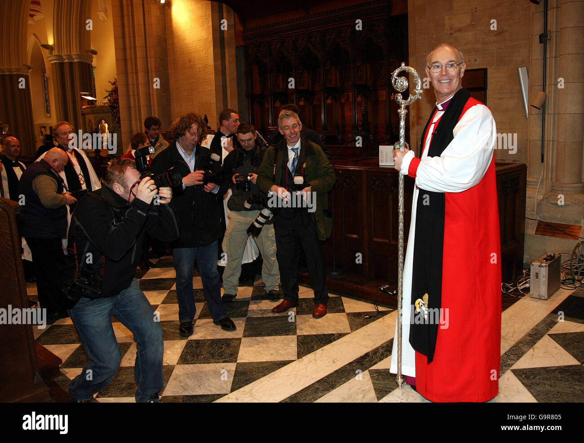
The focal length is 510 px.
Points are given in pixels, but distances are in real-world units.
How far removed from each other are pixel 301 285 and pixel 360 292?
0.71 m

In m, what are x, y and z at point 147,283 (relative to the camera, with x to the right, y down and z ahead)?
(-1.49, 0.65, 5.23)

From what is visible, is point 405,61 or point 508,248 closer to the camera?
point 508,248

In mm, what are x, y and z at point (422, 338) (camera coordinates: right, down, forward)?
(617, 554, 2389)

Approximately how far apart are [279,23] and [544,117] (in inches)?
183

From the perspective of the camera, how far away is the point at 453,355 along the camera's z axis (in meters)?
2.33

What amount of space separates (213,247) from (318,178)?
0.99 metres

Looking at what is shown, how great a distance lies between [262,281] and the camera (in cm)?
521

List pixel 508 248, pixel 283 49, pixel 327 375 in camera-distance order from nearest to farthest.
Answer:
pixel 327 375 → pixel 508 248 → pixel 283 49

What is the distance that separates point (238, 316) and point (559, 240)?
3088 mm

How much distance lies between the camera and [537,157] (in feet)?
16.3

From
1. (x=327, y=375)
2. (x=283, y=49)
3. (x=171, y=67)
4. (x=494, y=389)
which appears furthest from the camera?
(x=171, y=67)

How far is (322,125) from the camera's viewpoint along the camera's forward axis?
315 inches

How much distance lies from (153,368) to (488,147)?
1988 millimetres

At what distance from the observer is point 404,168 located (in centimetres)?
235

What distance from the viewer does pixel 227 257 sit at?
15.1ft

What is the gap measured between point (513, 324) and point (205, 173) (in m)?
2.37

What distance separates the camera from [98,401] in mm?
2947

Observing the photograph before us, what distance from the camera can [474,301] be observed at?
232 cm

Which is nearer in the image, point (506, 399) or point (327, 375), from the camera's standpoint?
point (506, 399)

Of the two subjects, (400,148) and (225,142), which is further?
(225,142)

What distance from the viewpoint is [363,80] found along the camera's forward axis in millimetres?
7430

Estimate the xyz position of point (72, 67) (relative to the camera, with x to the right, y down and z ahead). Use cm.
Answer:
(-646, -451, 1484)
